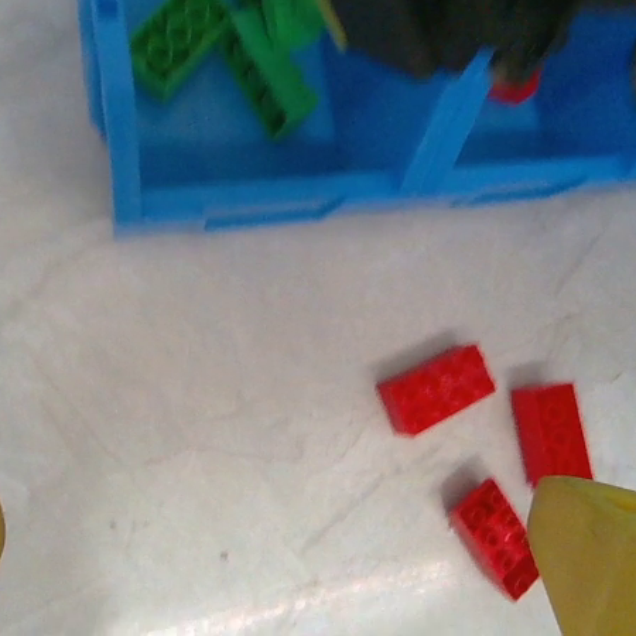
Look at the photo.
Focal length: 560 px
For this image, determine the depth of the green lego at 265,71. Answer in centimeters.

29.5 centimeters

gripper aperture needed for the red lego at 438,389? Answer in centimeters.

3.3 centimeters

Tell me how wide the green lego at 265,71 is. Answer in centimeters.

3.1 centimeters

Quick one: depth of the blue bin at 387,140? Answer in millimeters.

283 millimeters

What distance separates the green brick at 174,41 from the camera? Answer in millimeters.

293 millimeters

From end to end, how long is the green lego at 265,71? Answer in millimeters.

65 millimeters

